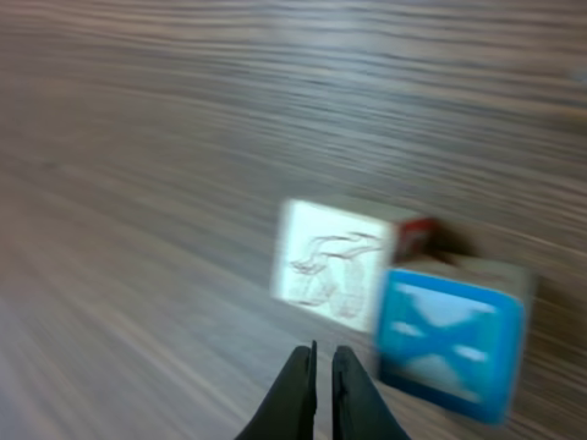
1. Judging by depth only, is the spot at x=4, y=220 nearer to the viewer than the spot at x=285, y=93? Yes or no?
no
2. If I drew a straight line from the spot at x=210, y=202 to the spot at x=285, y=93, how long would it be (mm)?
56 mm
3. Does the spot at x=265, y=335 lie beyond 300 mm of the camera? Yes or no?
no
4. What depth would a depth sensor at the camera report for the spot at x=39, y=224 (mm)?
262 mm
5. At what distance from the camera does the spot at x=210, y=202 appear (mm)?
169 mm
6. closest to cam between the spot at x=231, y=120 and the spot at x=411, y=224?
the spot at x=411, y=224
7. I'm wondering how far the spot at x=4, y=220 is from the spot at x=231, y=120. Answer in mm.
228 mm
8. Tell me the distance between the spot at x=265, y=335 and the spot at x=39, y=224. Answer in mm.
187 mm
